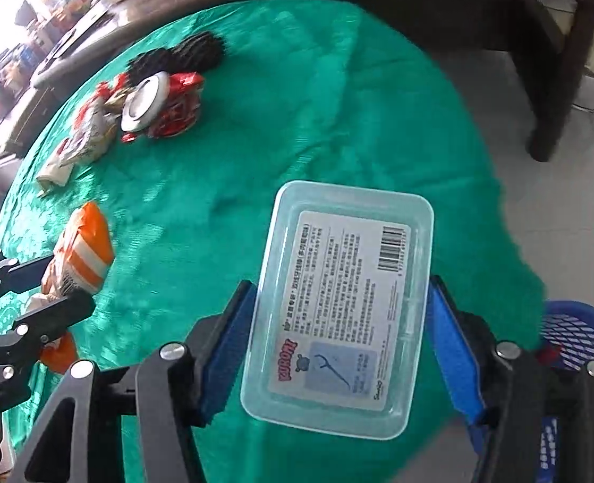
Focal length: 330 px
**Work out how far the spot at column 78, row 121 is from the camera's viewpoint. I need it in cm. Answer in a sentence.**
From the viewpoint of this photo, the spot at column 78, row 121 is 33.1 cm away.

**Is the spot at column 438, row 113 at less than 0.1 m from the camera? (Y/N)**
N

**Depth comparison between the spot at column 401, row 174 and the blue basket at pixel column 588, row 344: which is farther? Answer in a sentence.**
Looking at the spot at column 401, row 174 and the blue basket at pixel column 588, row 344, the one further back is the blue basket at pixel column 588, row 344.

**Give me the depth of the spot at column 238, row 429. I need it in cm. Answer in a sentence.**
From the lens, the spot at column 238, row 429 is about 17.8 cm away.

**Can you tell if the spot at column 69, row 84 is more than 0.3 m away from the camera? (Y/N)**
Y

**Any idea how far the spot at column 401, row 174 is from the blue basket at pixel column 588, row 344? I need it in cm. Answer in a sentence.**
The actual distance between the spot at column 401, row 174 and the blue basket at pixel column 588, row 344 is close to 43.3 cm.

